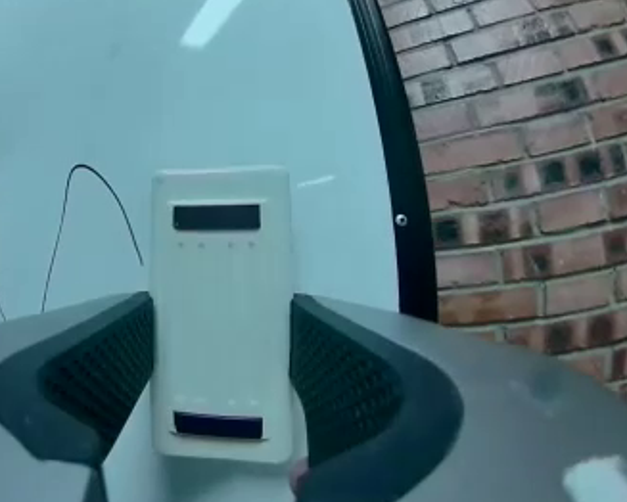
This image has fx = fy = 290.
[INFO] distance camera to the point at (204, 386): 4 in.
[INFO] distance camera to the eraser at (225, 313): 4 in.
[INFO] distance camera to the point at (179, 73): 5 in.
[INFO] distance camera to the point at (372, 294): 6 in.
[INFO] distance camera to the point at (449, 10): 18 in.
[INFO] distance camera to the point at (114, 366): 3 in.
